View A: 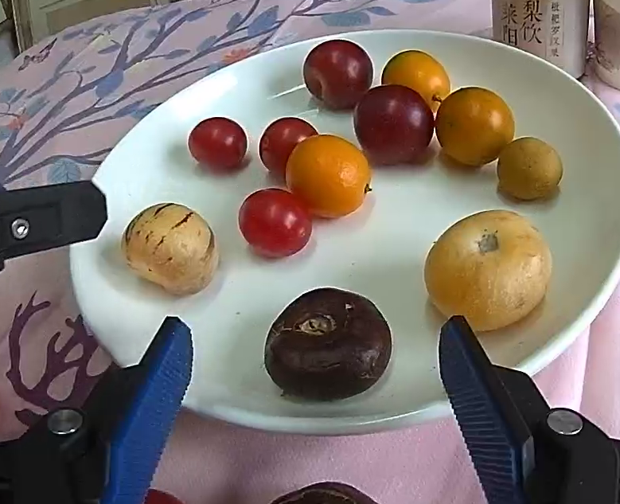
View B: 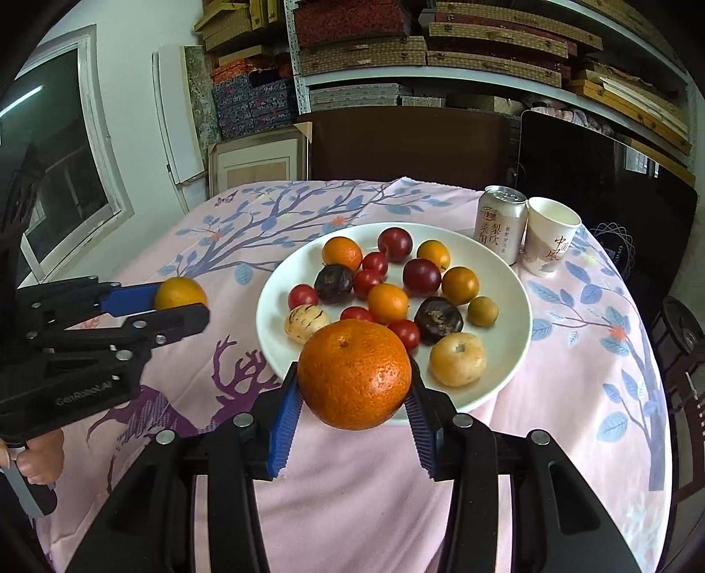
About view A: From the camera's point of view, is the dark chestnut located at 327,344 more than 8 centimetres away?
yes
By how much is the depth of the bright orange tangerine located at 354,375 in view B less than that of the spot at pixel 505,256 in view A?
5.1 centimetres
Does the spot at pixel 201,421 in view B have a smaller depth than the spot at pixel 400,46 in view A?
yes
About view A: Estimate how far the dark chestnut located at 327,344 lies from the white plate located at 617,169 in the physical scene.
around 13.4 centimetres
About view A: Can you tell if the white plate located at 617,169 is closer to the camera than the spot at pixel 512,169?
yes
